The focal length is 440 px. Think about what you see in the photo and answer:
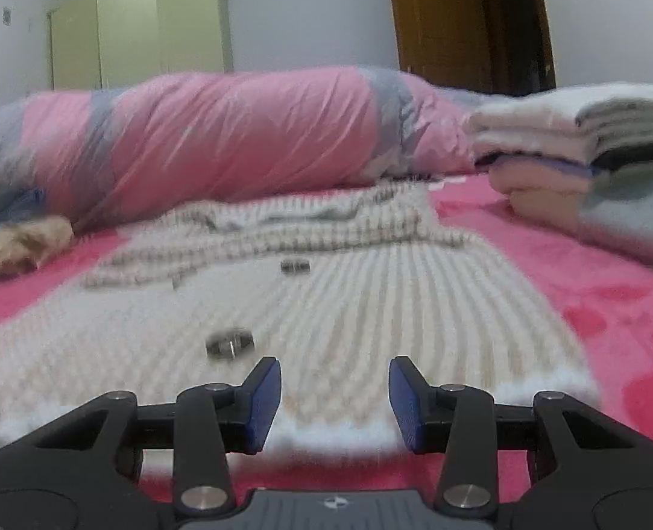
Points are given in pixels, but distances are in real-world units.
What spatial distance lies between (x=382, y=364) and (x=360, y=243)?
291 mm

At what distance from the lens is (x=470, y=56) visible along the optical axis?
8.342 feet

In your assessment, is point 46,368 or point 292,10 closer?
point 46,368

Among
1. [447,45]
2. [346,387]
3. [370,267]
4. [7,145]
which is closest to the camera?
[346,387]

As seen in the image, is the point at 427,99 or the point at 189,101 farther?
the point at 427,99

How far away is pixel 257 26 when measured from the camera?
8.443 ft

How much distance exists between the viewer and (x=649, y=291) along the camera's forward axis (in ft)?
0.911

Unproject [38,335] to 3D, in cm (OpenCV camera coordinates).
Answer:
(-25.8, 6.4, 34.1)

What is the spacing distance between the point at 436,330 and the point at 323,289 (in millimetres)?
126

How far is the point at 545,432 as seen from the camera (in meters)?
0.077

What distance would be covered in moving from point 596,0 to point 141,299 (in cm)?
204.6

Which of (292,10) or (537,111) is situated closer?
(537,111)

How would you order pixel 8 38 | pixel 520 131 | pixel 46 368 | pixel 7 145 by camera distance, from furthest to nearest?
pixel 8 38, pixel 7 145, pixel 520 131, pixel 46 368

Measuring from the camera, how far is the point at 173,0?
2.144 meters

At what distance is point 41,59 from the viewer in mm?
2063

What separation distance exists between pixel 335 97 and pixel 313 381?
85.4 centimetres

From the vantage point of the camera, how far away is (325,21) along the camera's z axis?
101.21 inches

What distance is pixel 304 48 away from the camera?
2.613m

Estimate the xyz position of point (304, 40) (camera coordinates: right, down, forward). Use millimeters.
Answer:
(-144, -1416, 2603)

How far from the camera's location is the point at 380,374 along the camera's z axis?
224mm

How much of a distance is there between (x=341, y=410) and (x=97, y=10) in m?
2.782

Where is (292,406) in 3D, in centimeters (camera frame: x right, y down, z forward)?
(-1.6, 6.5, 20.1)

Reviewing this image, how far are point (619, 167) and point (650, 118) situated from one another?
3.37 inches
